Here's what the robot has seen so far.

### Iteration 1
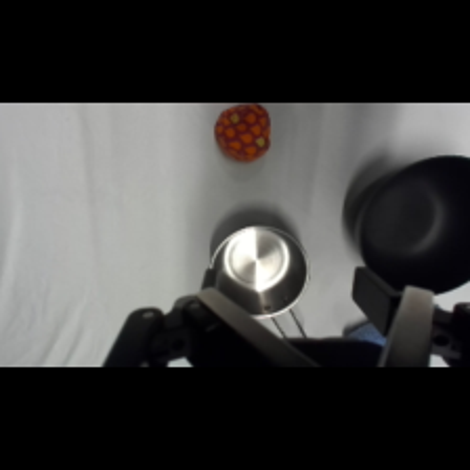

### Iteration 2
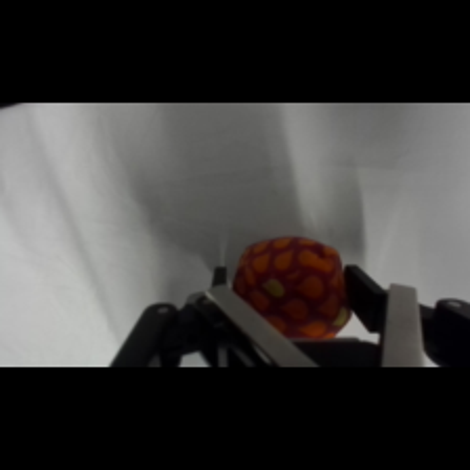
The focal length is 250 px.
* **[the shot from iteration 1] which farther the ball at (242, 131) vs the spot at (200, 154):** The spot at (200, 154).
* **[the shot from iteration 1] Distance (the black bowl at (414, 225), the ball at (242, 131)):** 28 cm.
